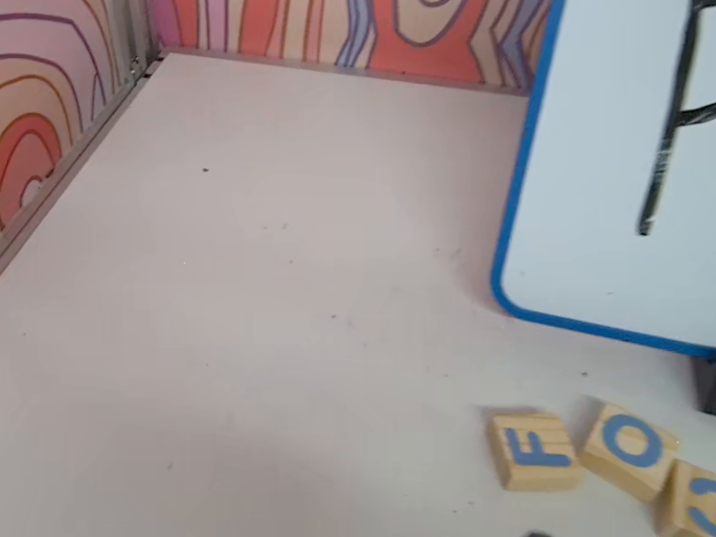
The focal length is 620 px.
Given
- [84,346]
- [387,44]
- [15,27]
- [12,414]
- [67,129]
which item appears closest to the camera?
[12,414]

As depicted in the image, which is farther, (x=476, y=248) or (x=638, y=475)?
(x=476, y=248)

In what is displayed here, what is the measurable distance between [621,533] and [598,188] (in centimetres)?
14.5

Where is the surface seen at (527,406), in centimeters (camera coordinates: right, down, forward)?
(7.8, 6.4, 35.7)

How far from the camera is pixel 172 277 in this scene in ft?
1.258

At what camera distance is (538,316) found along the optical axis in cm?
37.0

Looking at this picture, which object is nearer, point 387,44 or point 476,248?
point 476,248

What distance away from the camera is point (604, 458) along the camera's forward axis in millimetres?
329

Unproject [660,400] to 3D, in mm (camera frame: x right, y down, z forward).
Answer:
(138, 59, 369)

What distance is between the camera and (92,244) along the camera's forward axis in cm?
39.3

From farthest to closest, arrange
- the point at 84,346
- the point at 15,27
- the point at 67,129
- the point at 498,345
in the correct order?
the point at 67,129 → the point at 15,27 → the point at 498,345 → the point at 84,346

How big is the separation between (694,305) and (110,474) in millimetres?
291

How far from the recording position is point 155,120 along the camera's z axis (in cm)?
48.7

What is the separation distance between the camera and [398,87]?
53.7 centimetres

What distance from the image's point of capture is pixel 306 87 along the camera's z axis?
0.532 meters

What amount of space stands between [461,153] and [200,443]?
0.917 ft

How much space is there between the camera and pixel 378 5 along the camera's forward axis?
1.795 ft

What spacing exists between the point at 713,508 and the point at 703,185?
0.131m

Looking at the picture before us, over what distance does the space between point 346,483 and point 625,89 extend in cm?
21.3

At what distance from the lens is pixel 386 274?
1.330ft

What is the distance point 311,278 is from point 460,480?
134 mm

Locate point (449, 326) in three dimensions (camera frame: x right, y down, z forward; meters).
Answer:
(0.045, 0.030, 0.384)
